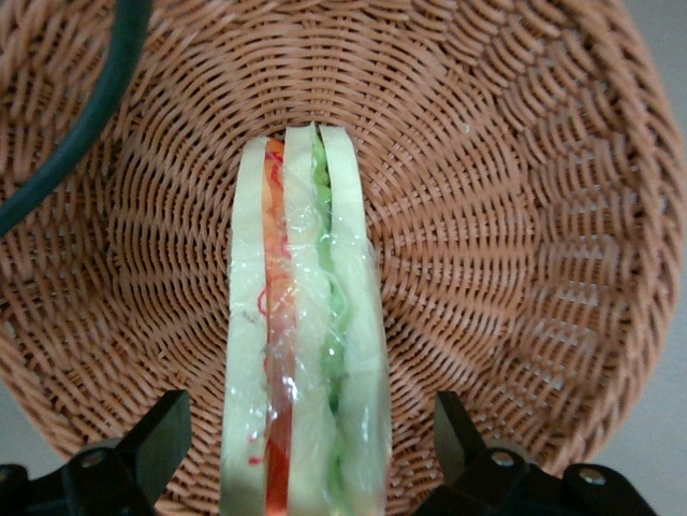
(1) camera view, up or down, to get the fingers pointed at the sandwich at 306,334
1) up 2) down
Solution: 1
